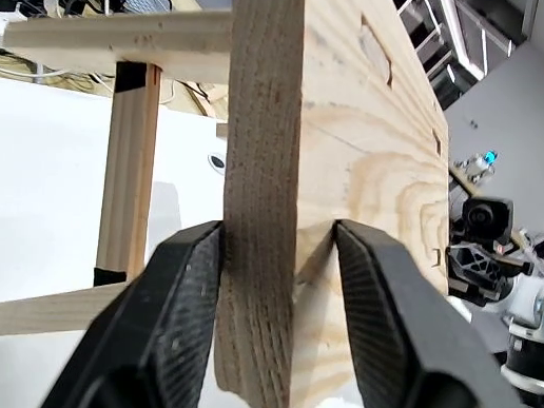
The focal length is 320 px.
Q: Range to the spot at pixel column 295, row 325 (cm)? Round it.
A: 9 centimeters.
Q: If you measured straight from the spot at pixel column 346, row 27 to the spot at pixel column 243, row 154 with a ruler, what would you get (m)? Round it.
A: 0.06 meters.
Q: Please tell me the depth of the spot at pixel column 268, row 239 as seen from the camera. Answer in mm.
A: 90 millimeters.
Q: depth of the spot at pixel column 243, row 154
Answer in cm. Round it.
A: 10 centimeters.
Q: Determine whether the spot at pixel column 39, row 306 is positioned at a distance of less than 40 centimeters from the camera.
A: Yes.
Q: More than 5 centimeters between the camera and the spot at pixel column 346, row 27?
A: Yes.
